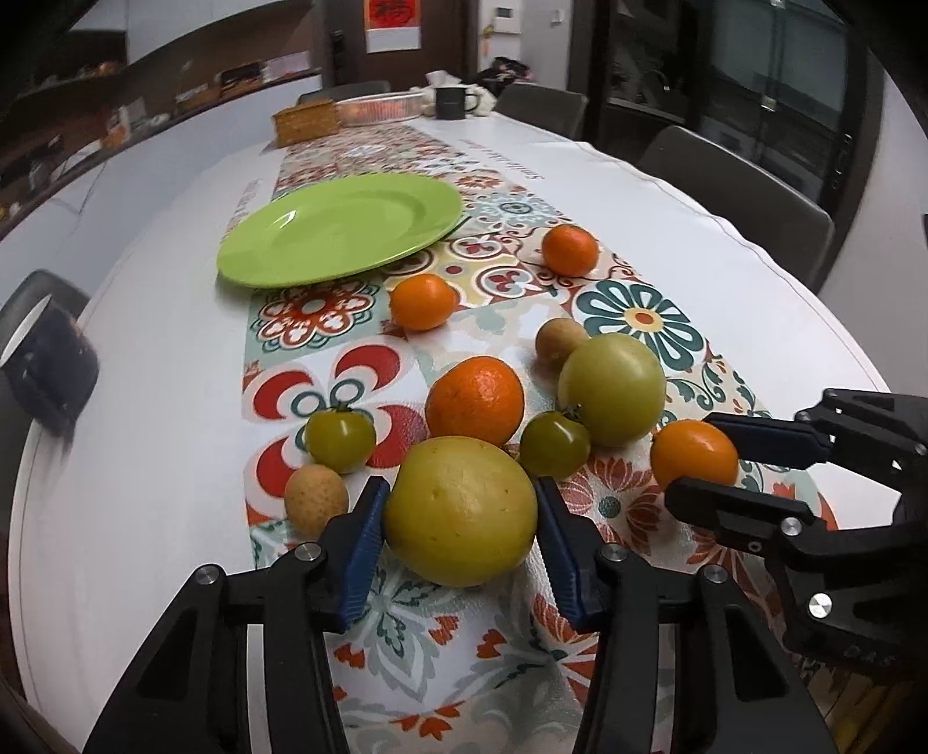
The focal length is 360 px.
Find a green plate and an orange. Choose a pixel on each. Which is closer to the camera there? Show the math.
Green plate: pixel (346, 226), depth ≈ 28.0 cm
Orange: pixel (478, 401), depth ≈ 12.7 cm
Comparison: 12.7 < 28.0
Answer: orange
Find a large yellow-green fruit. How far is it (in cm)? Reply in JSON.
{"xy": [462, 508], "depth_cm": 9.0}
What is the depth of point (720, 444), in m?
0.102
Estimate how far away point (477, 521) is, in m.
0.089
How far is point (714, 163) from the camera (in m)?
0.371
